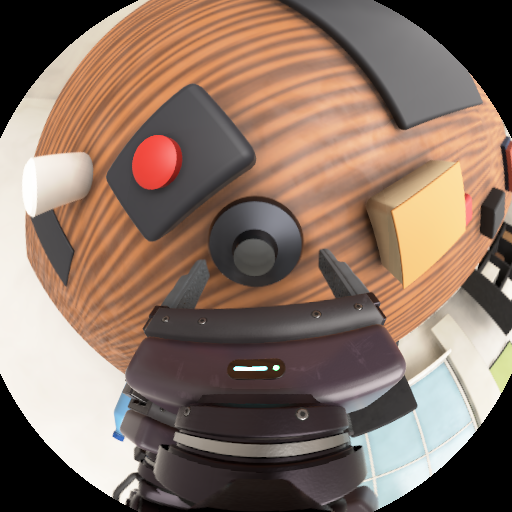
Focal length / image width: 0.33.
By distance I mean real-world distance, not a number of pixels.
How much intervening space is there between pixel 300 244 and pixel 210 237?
0.088 m

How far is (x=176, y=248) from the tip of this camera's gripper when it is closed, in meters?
0.102

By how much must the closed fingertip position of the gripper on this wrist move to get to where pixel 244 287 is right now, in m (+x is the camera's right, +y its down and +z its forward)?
(-0.020, 0.031, 0.040)

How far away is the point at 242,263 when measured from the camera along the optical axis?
15.0 centimetres

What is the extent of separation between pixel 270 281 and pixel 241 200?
0.292ft

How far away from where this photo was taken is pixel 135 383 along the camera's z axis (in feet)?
0.130

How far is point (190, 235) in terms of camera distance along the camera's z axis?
17.6 cm

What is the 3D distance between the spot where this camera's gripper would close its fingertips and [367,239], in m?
0.129

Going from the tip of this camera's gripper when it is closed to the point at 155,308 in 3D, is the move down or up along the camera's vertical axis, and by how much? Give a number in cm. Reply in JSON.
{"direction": "down", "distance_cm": 2.7}

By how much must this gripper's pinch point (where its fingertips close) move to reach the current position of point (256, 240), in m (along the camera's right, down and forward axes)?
(-0.006, -0.020, -0.024)

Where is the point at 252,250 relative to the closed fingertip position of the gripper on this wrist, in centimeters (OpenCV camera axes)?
(-0.9, -1.2, -2.0)

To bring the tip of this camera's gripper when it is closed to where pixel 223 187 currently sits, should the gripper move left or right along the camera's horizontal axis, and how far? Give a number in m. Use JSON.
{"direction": "left", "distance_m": 0.035}

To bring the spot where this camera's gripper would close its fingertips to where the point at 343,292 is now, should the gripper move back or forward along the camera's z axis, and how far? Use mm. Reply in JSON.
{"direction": "back", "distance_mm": 61}

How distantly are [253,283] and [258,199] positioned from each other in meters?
0.088

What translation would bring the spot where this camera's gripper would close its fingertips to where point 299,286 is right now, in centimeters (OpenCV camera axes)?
(4.7, 3.0, 3.8)

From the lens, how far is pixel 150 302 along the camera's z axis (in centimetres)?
22.6

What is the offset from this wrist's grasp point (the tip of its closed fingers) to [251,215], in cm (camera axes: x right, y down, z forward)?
(-1.0, -4.3, -1.5)

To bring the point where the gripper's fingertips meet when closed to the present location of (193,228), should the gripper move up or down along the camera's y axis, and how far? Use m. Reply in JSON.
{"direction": "up", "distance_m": 0.037}

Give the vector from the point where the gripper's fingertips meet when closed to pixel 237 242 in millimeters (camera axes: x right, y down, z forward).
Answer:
(-23, -19, -12)

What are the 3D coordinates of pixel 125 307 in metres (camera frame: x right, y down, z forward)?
(-0.242, 0.095, 0.239)
